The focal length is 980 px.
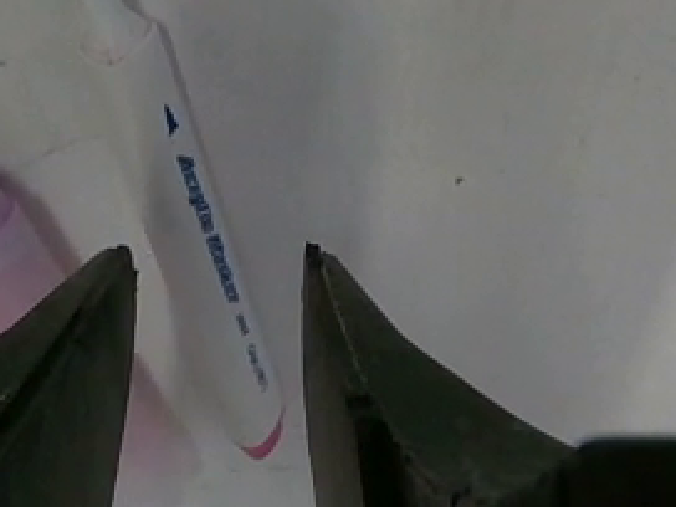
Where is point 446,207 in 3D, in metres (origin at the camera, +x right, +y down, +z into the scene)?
(0.018, -0.008, 0.170)

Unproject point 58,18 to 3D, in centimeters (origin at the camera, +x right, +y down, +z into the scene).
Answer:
(-4.1, -3.5, 13.9)

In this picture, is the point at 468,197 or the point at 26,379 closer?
the point at 26,379

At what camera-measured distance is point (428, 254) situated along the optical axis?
6.98 inches

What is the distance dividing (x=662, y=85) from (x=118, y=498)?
0.462 ft

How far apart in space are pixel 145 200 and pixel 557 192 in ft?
0.23

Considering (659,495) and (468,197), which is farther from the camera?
(468,197)

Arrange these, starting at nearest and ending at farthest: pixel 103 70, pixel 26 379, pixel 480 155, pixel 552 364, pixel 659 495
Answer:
pixel 659 495 < pixel 26 379 < pixel 103 70 < pixel 480 155 < pixel 552 364

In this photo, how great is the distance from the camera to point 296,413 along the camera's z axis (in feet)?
0.68

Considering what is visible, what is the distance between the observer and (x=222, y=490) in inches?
8.59

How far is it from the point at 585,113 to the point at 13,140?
0.09 meters

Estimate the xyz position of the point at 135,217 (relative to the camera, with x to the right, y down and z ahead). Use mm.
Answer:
(-35, -6, 166)

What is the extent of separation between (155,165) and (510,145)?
2.30 inches

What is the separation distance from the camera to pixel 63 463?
10.4 cm

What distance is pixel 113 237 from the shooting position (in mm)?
168

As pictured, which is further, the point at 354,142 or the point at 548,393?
the point at 548,393

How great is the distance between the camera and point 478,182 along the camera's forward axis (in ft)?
0.55

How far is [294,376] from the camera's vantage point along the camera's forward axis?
198mm

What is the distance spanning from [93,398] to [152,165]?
0.161 feet

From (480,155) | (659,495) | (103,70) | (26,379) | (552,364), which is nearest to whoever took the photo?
(659,495)

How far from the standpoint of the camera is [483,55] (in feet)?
0.50

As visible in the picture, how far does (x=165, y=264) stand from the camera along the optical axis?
0.17 metres

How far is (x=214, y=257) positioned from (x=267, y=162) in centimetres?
2.1
